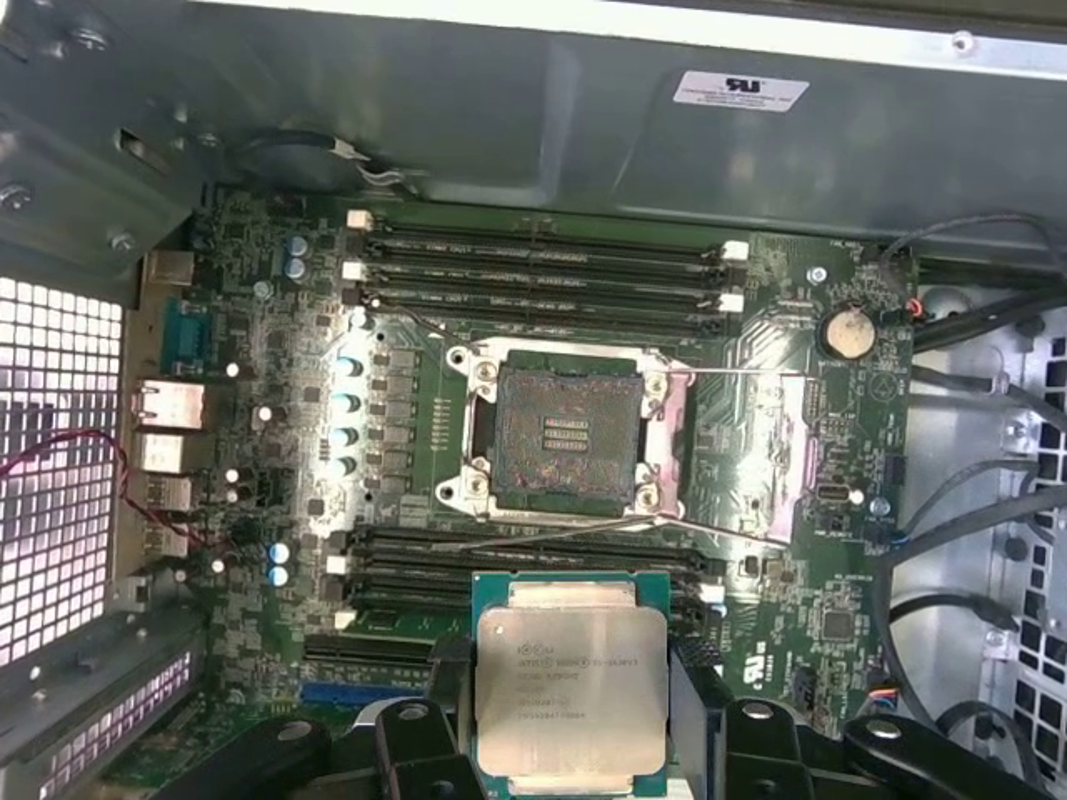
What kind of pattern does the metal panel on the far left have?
A grid of square holes
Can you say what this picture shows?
It shows a gripper holding a processor over a green motherboard with an empty socket, inside an open metal computer case.
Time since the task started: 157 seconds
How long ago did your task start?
157 seconds
If I'm looking through this camera, how far away is the cpu near [571, 690]? Reply in plain English.
Measured from the camera, the cpu near [571, 690] is 14.4 cm away.
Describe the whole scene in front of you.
I'm looking down into an open metal computer case with a green motherboard inside. An empty processor socket sits near the middle, with memory slots above and below it, and cables run along the right side. At the bottom, black gripper fingers are holding a processor with a silver metal lid.
